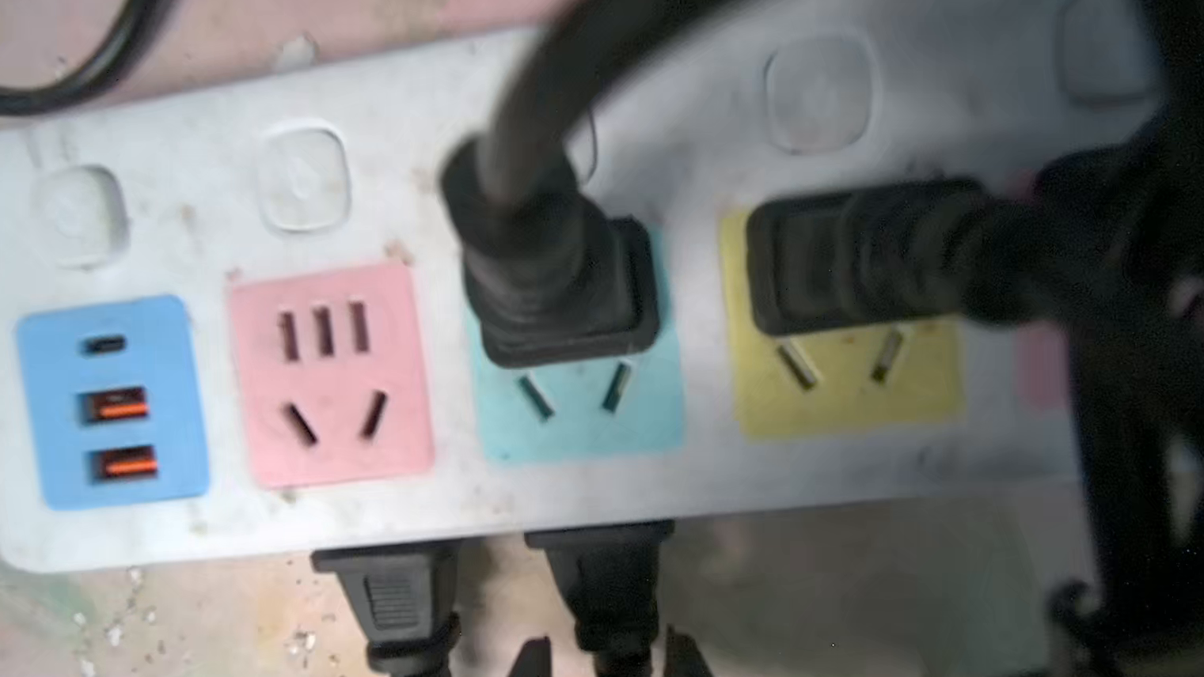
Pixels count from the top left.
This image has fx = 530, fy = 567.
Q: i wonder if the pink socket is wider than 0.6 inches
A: Yes
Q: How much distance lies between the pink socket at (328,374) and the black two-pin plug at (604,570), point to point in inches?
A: ~2.3 inches
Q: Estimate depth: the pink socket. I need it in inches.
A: ~3.6 inches
